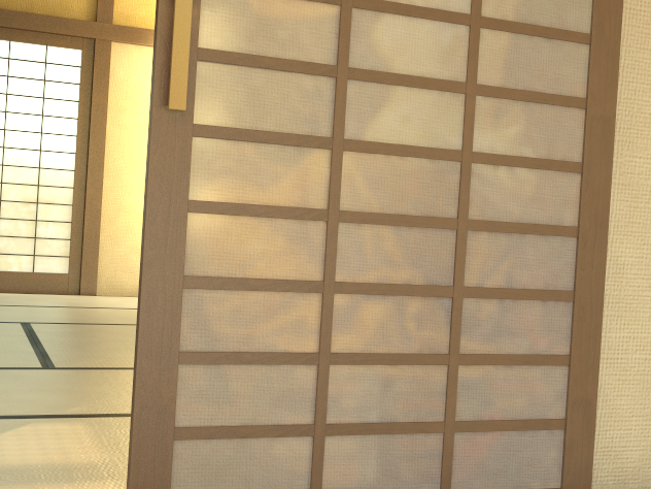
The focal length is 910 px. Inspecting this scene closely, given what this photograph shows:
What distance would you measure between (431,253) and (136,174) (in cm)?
604

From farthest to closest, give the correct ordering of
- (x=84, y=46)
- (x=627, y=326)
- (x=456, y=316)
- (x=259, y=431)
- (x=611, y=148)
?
(x=84, y=46)
(x=627, y=326)
(x=611, y=148)
(x=456, y=316)
(x=259, y=431)

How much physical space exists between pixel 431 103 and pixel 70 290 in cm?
610

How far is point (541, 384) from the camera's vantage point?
2.56 m

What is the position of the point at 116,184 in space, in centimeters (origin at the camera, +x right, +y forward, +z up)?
(-184, 802, 53)

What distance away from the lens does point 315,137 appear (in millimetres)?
2269

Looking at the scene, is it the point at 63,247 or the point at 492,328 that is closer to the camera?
the point at 492,328

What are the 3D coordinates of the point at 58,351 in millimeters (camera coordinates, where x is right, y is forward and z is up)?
(-1387, 4727, -553)

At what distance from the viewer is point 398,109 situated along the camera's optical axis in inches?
92.8

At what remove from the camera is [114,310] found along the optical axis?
6.87m

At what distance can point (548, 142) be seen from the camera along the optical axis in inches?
99.8

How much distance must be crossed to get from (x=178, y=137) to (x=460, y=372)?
0.98 metres

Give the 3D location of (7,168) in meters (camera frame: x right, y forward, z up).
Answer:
(-2.69, 7.69, 0.64)

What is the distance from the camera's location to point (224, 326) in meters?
2.21

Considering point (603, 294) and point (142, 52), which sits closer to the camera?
point (603, 294)

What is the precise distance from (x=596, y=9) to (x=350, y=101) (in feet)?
2.62

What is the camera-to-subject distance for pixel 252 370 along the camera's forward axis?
7.35 ft

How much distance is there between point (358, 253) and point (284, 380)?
0.37 meters

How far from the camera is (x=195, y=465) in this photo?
2.20 m

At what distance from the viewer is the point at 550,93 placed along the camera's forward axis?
8.30ft

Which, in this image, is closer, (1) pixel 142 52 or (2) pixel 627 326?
(2) pixel 627 326

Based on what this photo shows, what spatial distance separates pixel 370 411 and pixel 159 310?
0.62 meters

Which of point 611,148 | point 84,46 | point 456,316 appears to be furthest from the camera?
point 84,46
